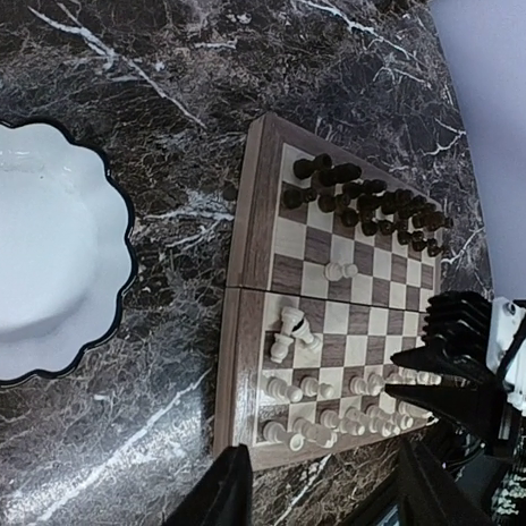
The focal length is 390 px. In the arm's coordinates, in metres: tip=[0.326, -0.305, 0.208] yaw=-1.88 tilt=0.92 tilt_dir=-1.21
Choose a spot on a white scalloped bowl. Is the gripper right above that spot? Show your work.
White scalloped bowl: pixel (49, 264)
Going straight down, the gripper lands at: (114, 361)
Offset right in the image ≈ -0.045 m
Offset up in the image ≈ 0.061 m
Image right, in the arm's axes = (cos(yaw), sin(yaw)) = (cos(-1.88), sin(-1.88)) = (-0.304, -0.953)
Image up, in the arm's axes = (-sin(yaw), cos(yaw)) = (0.953, -0.304)
Move = offset right × image right + offset up × image up = -0.045 × (-0.304, -0.953) + 0.061 × (0.953, -0.304) = (0.072, 0.024) m
Goal = tip + move = (0.326, -0.305) + (0.072, 0.024) = (0.398, -0.281) m
Distance to move = √(0.072² + 0.024²) = 0.076 m
Lined up (within 0.02 m)? 0.076 ≥ 0.02, so no
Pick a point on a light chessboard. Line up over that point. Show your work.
Light chessboard: pixel (366, 316)
Going straight down, the gripper lands at: (114, 361)
Offset right in the image ≈ 0.229 m
Offset up in the image ≈ 0.022 m
Image right, in the arm's axes = (cos(yaw), sin(yaw)) = (cos(-1.88), sin(-1.88)) = (-0.304, -0.953)
Image up, in the arm's axes = (-sin(yaw), cos(yaw)) = (0.953, -0.304)
Move = offset right × image right + offset up × image up = 0.229 × (-0.304, -0.953) + 0.022 × (0.953, -0.304) = (-0.049, -0.225) m
Goal = tip + move = (0.326, -0.305) + (-0.049, -0.225) = (0.277, -0.530) m
Distance to move = √((-0.049)² + (-0.225)²) = 0.230 m
Lined up already (within 0.02 m)? 0.230 ≥ 0.02, so no
